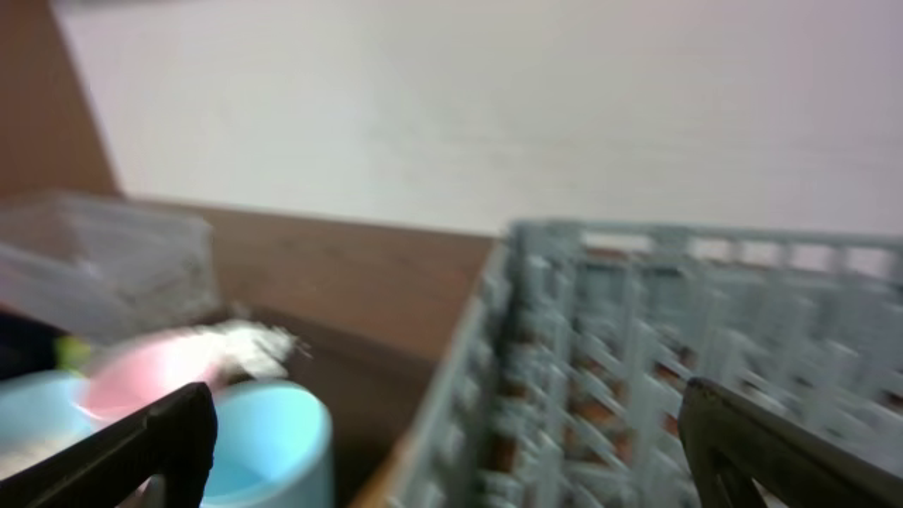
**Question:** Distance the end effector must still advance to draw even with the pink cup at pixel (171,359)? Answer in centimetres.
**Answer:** Around 18.2 centimetres to go.

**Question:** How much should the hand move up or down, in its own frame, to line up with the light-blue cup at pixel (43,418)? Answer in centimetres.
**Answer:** The up/down move of the end effector in its own frame that lines it up with the light-blue cup at pixel (43,418) is 17.9 centimetres down.

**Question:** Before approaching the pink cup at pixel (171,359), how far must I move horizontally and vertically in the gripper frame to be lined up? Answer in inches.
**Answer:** The alignment correction needed for the pink cup at pixel (171,359) in the gripper's frame is 7.6 inches left and 5.0 inches down.

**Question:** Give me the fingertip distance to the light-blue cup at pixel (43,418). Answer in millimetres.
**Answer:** The light-blue cup at pixel (43,418) is 391 millimetres away.

